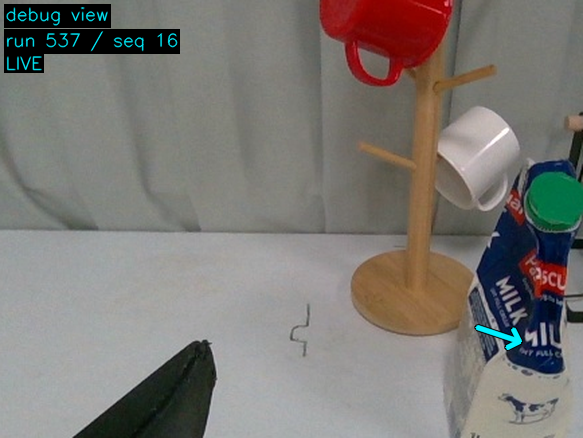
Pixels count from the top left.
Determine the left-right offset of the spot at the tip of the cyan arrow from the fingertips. Right by 75 millimetres.
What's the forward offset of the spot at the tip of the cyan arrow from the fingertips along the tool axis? Roughly 158 millimetres.
